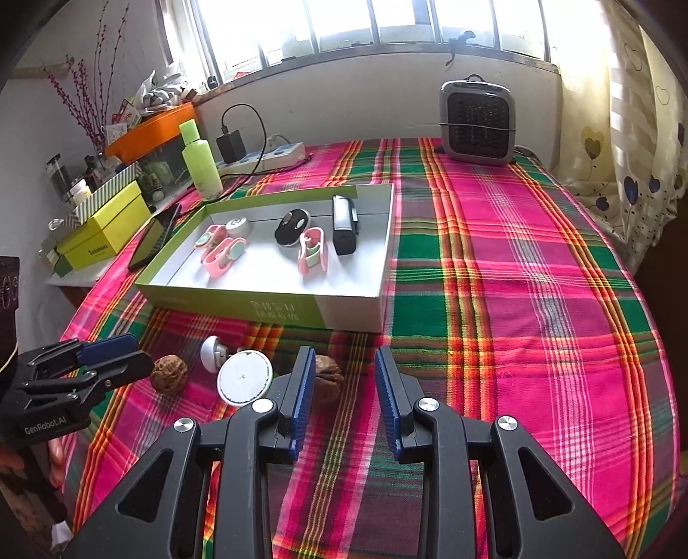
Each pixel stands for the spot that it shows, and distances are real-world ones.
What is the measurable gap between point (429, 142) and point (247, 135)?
47.0 centimetres

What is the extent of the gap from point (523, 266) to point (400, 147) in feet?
1.142

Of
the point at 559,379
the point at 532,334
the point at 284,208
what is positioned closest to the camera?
the point at 559,379

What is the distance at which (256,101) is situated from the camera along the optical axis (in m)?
0.526

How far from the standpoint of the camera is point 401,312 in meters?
0.178

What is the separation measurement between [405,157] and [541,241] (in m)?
0.267

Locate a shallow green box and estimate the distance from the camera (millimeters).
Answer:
(275, 308), 173 millimeters

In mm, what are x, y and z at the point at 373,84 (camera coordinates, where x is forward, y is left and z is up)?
(460, -70, 456)

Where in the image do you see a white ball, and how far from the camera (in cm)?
(211, 353), 15.6 cm

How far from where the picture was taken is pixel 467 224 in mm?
233

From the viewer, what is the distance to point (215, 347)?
0.158 meters

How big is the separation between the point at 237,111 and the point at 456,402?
759 mm

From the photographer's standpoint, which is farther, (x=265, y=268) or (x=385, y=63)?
(x=385, y=63)

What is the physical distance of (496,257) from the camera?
0.198 meters

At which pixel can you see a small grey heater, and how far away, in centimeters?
[476, 123], 29.1 centimeters

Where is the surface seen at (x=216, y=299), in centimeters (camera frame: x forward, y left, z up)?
(18.4, 9.4, -0.8)

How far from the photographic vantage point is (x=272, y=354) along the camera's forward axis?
0.173 metres

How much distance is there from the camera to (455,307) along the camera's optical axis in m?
0.171

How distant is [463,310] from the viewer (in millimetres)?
169

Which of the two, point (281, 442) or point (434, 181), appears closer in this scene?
point (281, 442)

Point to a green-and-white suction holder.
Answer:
(244, 377)
